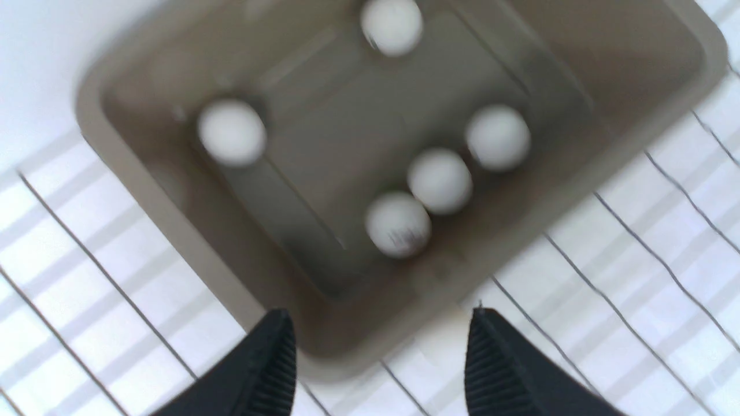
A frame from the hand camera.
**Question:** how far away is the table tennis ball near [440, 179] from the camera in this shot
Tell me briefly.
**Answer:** Maybe 13.0 in.

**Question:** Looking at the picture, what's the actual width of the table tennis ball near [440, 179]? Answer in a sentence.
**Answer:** I'd say 1.8 in.

